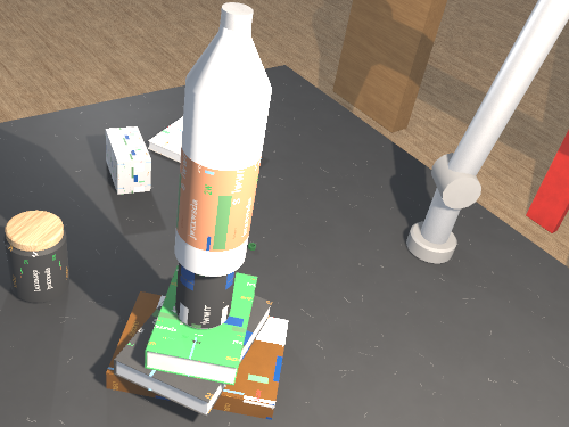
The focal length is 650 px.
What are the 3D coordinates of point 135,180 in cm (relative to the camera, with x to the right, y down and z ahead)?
(-27.3, -6.0, 121.0)

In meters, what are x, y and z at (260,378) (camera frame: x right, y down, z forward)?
(-0.034, 0.228, 0.894)

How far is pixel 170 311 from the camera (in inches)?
34.48

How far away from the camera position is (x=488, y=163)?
2.838 metres

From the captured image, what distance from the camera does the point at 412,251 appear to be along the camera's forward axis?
120.6cm

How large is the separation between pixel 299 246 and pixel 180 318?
36.9 centimetres

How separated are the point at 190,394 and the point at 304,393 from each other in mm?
184

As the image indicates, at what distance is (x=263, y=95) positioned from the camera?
0.659m

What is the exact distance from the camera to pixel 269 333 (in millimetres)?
961

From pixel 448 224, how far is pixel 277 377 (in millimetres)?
454

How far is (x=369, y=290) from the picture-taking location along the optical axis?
1.117 m

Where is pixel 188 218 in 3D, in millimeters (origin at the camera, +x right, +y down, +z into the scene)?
(-109, 5, 741)

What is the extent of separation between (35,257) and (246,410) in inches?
14.33

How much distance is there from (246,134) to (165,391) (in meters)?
0.372

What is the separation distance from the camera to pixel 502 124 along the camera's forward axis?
104.1 cm

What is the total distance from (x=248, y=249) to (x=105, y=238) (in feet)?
0.805

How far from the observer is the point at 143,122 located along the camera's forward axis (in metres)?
1.423

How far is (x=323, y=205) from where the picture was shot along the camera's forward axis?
1.289 metres
